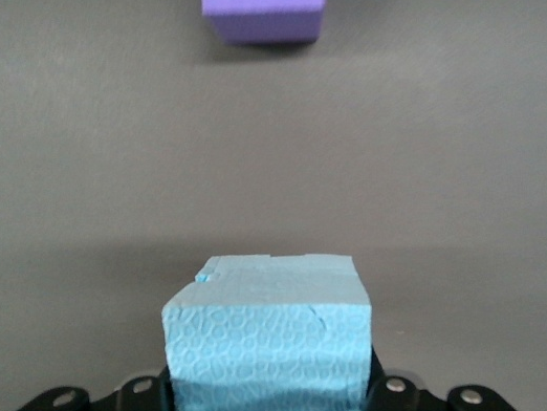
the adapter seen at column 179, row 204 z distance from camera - not in this picture
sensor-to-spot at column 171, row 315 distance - 11 centimeters
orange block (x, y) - orange block not found
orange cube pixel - orange cube not visible
